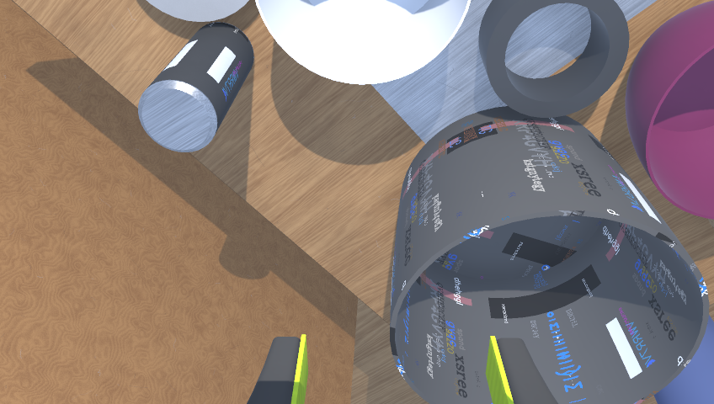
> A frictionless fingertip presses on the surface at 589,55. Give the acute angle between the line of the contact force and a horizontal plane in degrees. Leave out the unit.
0
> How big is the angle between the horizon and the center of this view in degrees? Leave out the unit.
56
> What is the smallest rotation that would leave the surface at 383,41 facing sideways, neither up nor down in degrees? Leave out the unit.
2
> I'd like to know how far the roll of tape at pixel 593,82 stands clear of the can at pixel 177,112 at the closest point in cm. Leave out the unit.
19
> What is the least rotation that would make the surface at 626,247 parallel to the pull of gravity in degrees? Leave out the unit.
4
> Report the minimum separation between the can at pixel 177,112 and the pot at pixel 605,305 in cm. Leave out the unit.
16
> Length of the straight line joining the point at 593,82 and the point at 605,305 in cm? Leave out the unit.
21
